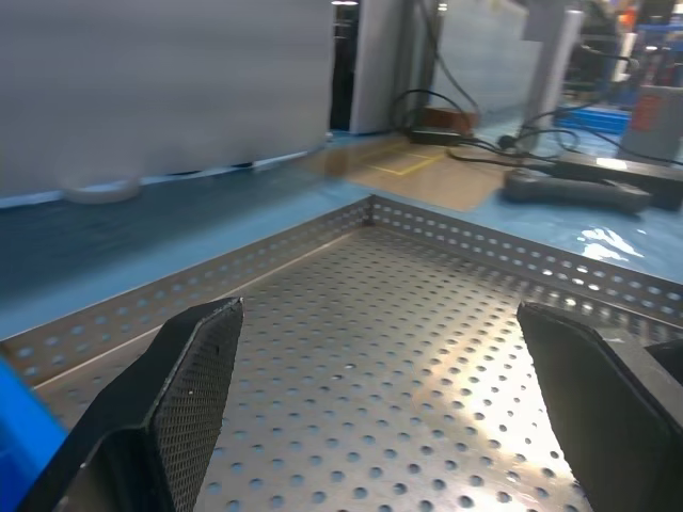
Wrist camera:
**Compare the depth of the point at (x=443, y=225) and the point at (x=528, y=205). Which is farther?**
The farther one is the point at (x=528, y=205).

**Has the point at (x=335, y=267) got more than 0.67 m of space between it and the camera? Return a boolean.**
false

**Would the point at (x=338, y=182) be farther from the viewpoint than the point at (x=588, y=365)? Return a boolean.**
true

